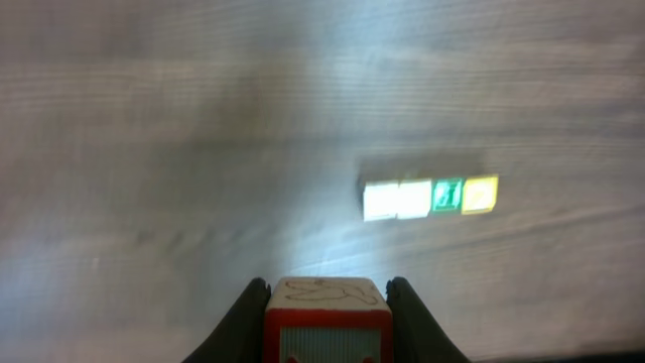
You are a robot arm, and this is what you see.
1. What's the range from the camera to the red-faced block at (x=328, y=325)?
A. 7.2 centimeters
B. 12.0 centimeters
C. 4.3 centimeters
A
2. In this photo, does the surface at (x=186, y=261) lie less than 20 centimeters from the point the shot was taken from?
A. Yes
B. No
B
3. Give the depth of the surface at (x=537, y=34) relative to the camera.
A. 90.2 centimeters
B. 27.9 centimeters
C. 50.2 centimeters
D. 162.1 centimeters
B
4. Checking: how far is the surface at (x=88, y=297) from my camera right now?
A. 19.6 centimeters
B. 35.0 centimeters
B
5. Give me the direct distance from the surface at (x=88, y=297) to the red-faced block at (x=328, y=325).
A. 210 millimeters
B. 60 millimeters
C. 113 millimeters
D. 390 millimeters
D
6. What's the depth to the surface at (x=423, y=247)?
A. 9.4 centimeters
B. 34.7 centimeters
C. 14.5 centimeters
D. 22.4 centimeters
B
